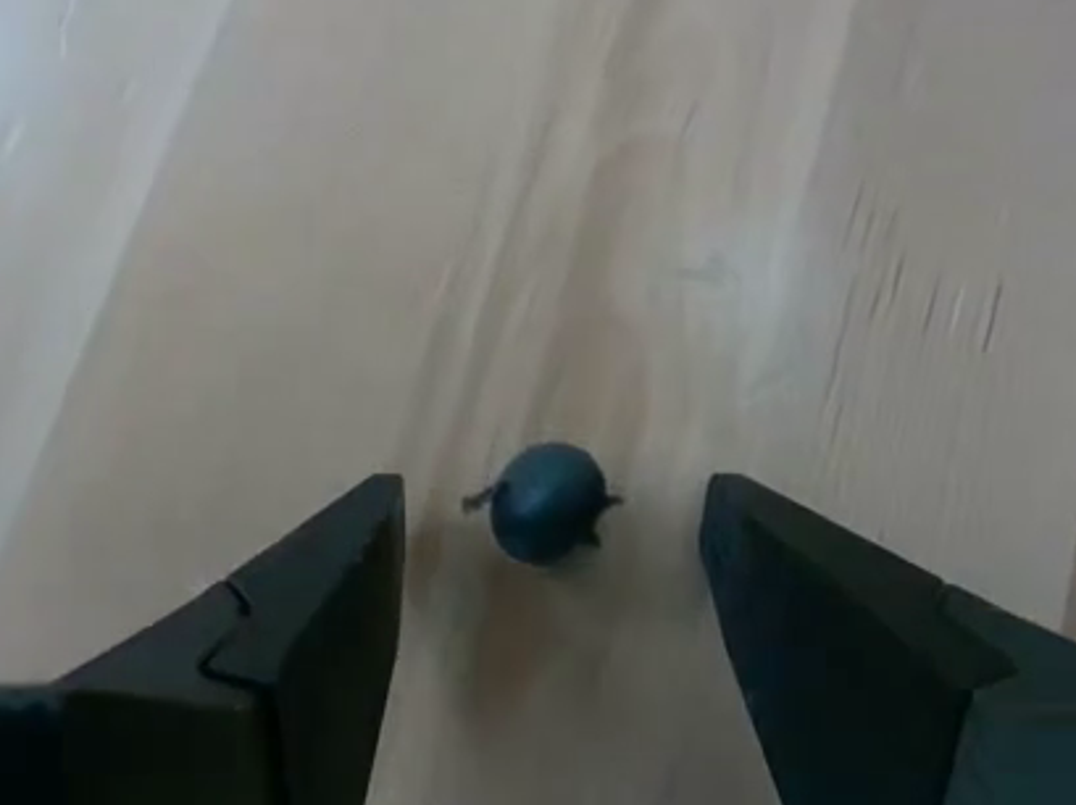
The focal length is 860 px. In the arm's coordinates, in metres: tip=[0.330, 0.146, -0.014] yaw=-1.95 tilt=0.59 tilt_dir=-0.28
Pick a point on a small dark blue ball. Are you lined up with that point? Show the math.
Small dark blue ball: pixel (545, 498)
Going straight down, the gripper lands at: (574, 519)
Gap right in the picture: about -0.004 m
Gap up in the picture: about 0.002 m
Picture right, in the arm's axes = (cos(yaw), sin(yaw)) = (cos(-1.95), sin(-1.95)) = (-0.370, -0.929)
Picture up, in the arm's axes = (-sin(yaw), cos(yaw)) = (0.929, -0.370)
Move = gap right * picture right + gap up * picture up = -0.004 * (-0.370, -0.929) + 0.002 * (0.929, -0.370) = (0.003, 0.003) m
Goal = tip + move = (0.330, 0.146) + (0.003, 0.003) = (0.333, 0.149) m
Distance to move = sqrt(0.003^2 + 0.003^2) = 0.004 m
Lined up (within 0.02 m)? 0.004 < 0.02, so yes
